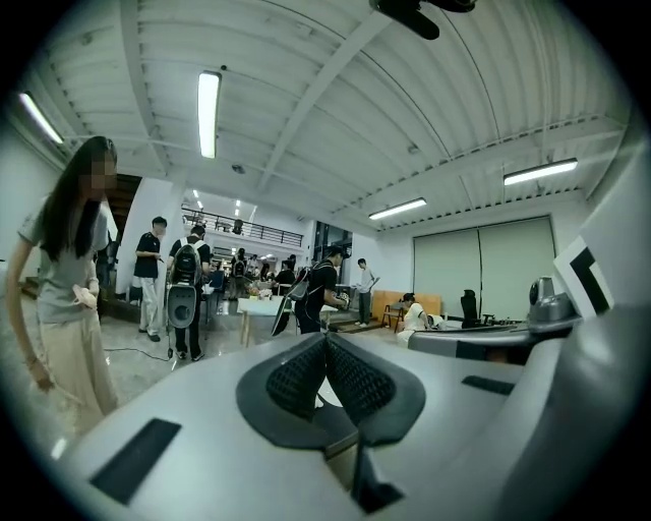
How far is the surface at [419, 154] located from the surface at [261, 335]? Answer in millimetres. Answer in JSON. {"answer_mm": 4226}
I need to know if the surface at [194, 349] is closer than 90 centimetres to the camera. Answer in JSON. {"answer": false}
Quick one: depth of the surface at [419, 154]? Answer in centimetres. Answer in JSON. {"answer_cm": 178.3}
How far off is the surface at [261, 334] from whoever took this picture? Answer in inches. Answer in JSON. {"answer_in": 114.0}
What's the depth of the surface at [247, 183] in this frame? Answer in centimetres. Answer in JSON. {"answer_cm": 294.1}
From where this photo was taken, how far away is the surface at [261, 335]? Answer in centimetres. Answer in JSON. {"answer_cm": 285.0}
